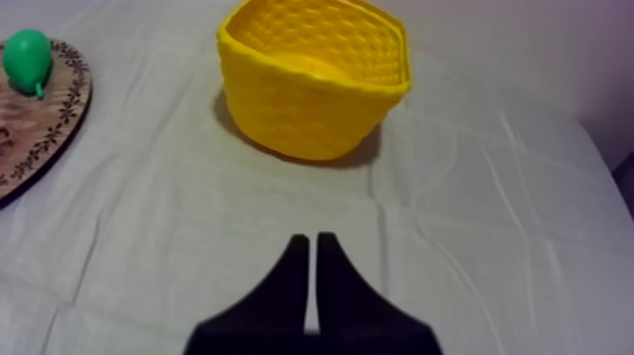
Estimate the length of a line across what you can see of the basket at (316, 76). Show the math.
Real size: about 16.7 cm
Edges: (224, 80), (411, 80)
Size in pixels = 411 - 224 = 187 px
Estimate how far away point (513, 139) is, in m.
0.521
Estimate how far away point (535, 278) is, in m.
0.350
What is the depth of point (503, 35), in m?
0.590
